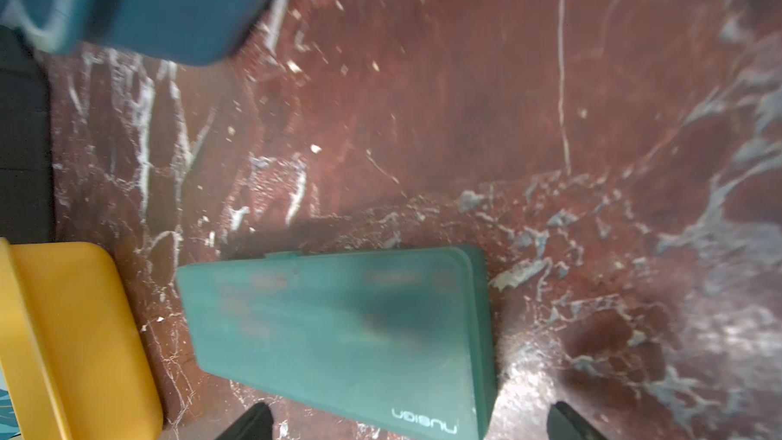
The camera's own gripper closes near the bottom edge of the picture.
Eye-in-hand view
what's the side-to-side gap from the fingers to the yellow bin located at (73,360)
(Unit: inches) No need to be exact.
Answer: Close to 12 in left.
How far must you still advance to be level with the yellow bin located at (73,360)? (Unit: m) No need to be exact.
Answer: Approximately 0.13 m.
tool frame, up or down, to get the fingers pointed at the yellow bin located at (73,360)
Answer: It's down in the gripper's frame.
